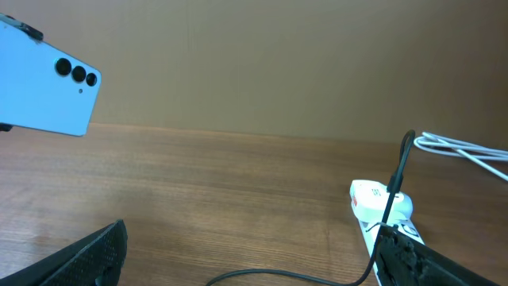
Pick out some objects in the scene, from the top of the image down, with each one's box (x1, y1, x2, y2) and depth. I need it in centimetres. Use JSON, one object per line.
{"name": "white cable", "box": [414, 132, 508, 182], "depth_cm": 57.6}
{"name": "white power strip", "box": [350, 180, 425, 285], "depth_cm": 33.0}
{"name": "white plug adapter", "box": [350, 180, 413, 223], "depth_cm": 32.9}

